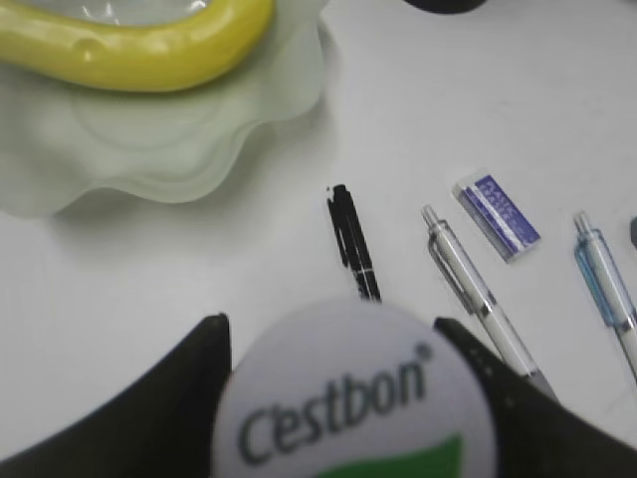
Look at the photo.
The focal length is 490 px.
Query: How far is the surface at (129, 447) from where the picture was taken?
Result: About 0.067 m.
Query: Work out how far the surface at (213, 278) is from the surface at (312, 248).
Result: Approximately 0.053 m.
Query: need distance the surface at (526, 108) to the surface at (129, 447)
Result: About 0.291 m, straight-line.
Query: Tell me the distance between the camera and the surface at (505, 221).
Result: I'd say 0.256 m.
